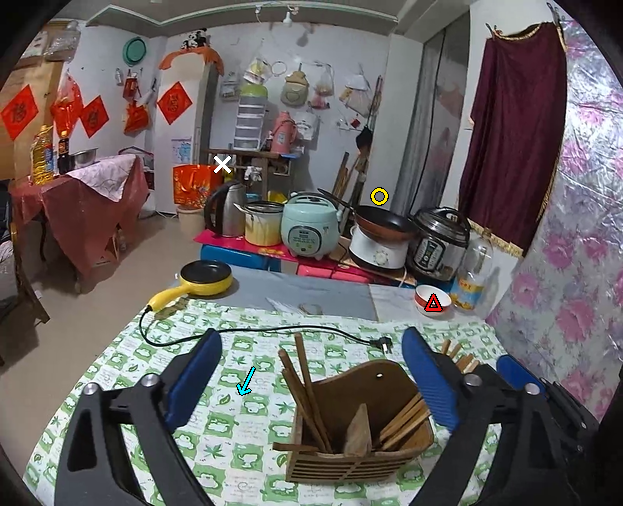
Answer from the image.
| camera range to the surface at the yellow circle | 2.13 m |
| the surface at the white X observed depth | 1.93 m |
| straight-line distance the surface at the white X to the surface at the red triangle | 2.02 m |
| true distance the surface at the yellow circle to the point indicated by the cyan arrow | 2.11 m |
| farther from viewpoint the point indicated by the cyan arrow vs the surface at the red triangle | The surface at the red triangle |
